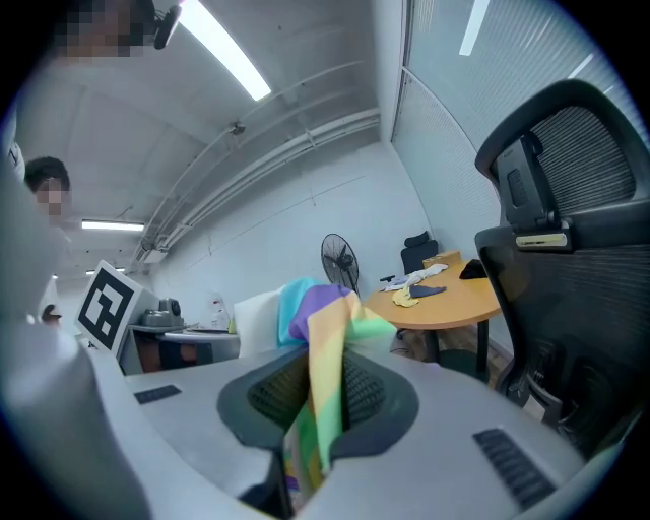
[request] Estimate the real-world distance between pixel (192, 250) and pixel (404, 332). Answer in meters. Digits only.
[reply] 4.53
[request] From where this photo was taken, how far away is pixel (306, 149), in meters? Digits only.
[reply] 1.87
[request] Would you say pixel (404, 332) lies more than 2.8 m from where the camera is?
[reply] No.
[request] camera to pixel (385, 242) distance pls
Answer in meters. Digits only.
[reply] 2.05
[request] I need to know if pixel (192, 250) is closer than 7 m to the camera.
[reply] Yes.
